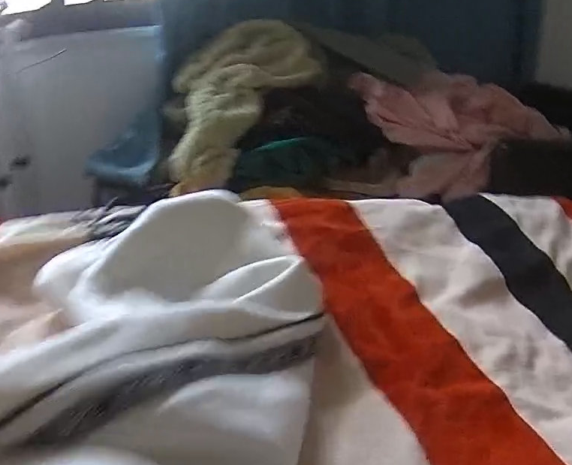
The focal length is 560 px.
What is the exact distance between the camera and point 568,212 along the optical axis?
2.382 ft

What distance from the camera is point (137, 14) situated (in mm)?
1613

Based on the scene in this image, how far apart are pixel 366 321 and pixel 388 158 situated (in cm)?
94.2

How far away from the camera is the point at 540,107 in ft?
6.150

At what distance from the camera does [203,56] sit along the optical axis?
145.7 centimetres

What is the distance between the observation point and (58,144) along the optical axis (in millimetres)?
1557

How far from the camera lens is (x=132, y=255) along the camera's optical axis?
1.427ft

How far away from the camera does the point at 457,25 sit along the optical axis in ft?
6.068

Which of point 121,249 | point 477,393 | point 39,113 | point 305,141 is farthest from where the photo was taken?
point 39,113

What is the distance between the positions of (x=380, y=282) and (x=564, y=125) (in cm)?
157.6

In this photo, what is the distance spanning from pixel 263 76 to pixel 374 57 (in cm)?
34.6

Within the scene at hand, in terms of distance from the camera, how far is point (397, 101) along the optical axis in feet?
4.542

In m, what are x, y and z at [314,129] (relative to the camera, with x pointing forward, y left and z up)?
(1.338, -0.071, 0.248)

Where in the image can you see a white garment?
(106, 364)

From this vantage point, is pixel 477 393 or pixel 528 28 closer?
pixel 477 393

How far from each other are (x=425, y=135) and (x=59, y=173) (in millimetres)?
1030

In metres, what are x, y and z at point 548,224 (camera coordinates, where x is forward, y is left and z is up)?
(0.685, -0.344, 0.024)

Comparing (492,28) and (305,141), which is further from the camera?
(492,28)

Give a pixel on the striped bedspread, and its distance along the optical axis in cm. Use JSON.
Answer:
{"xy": [437, 349], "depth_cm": 42.8}
